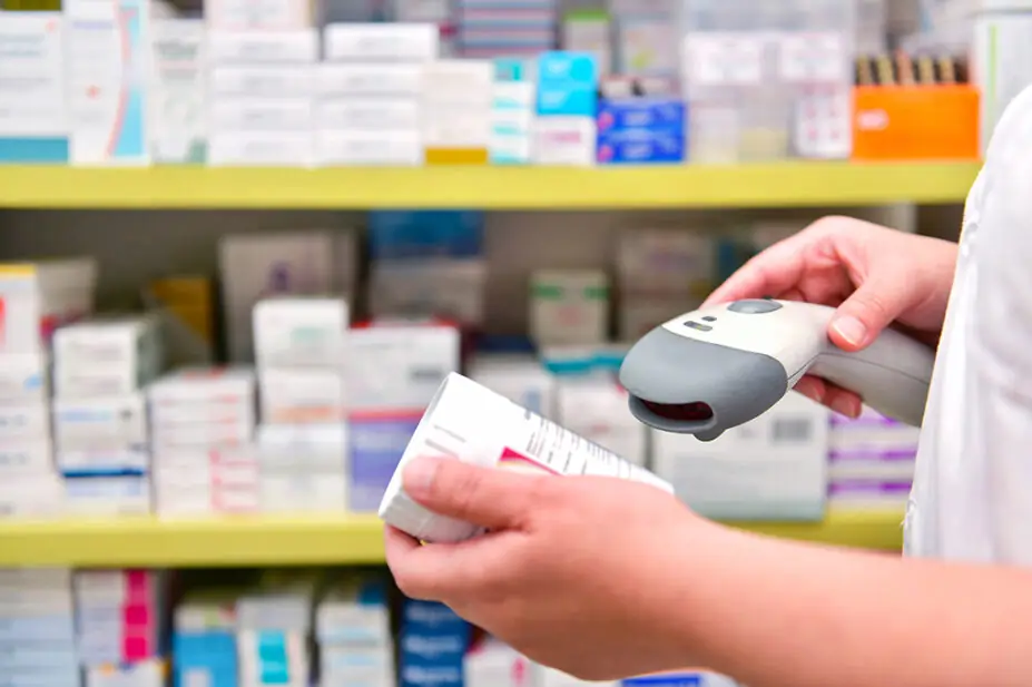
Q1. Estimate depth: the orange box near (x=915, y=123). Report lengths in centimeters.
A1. Approx. 118.8 cm

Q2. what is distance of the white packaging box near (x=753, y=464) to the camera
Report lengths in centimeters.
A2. Approx. 120.0 cm

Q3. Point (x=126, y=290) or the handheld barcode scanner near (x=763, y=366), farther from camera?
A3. Point (x=126, y=290)

